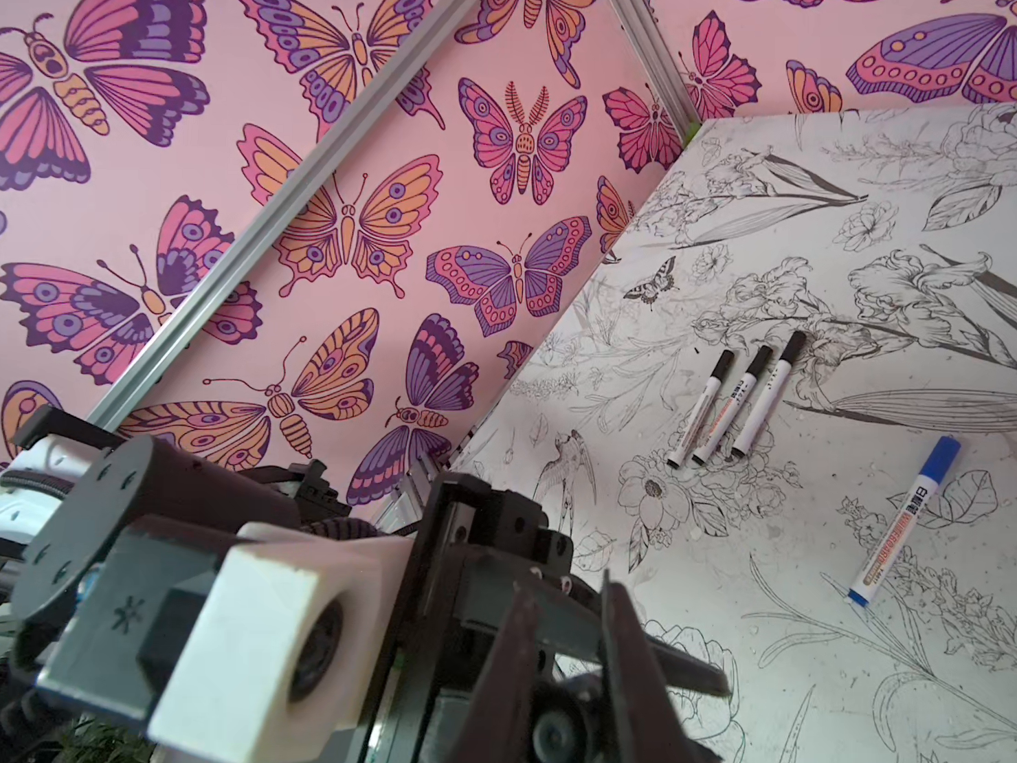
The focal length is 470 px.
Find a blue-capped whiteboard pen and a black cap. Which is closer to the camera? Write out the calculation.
Blue-capped whiteboard pen: at (929, 479), depth ≈ 34.5 cm
Black cap: at (800, 336), depth ≈ 47.2 cm
Depths: 34.5 < 47.2
Closer: blue-capped whiteboard pen
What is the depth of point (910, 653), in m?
0.31
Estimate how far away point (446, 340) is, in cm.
75.1
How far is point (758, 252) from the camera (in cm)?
57.5
